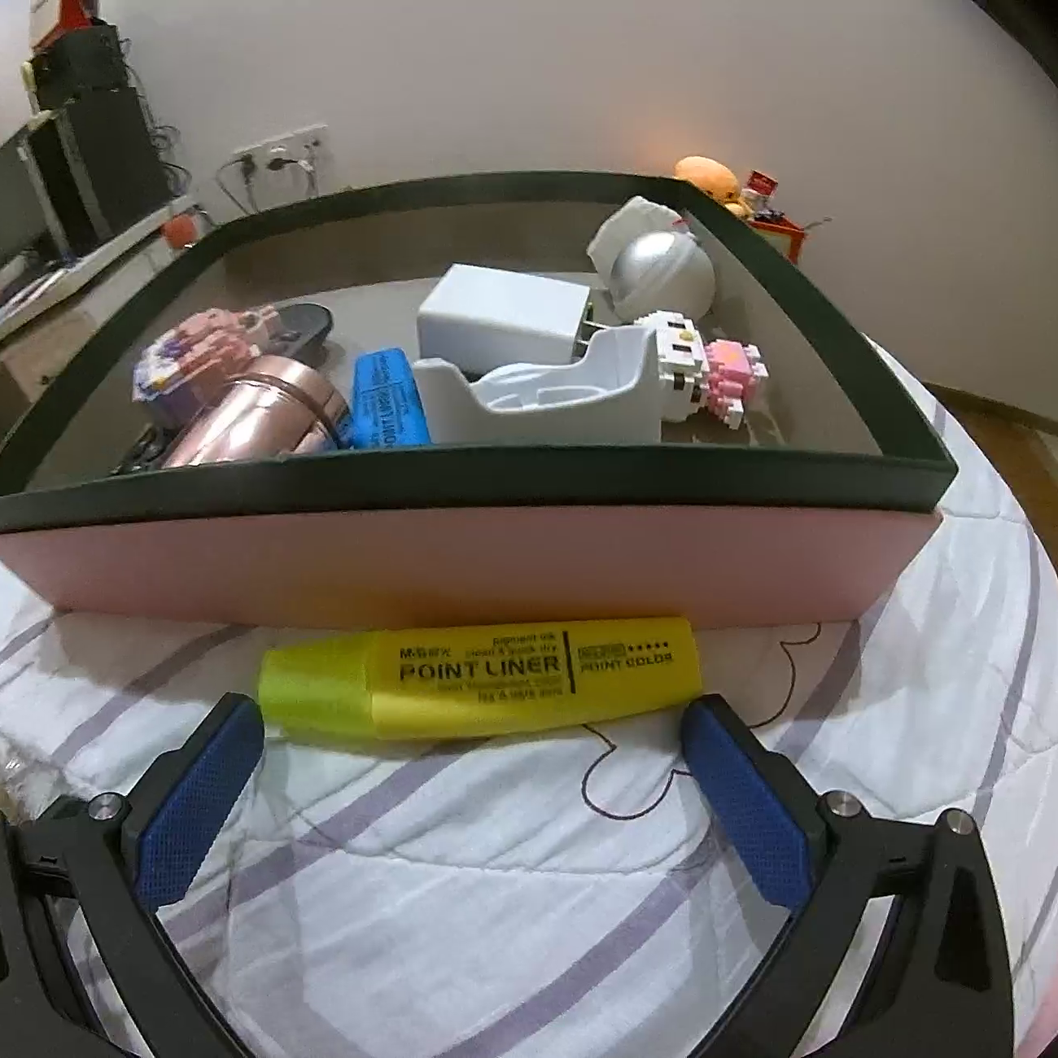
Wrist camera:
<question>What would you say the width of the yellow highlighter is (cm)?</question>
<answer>Approximately 2.3 cm.</answer>
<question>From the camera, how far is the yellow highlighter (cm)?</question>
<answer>The yellow highlighter sits about 10.2 cm away.</answer>
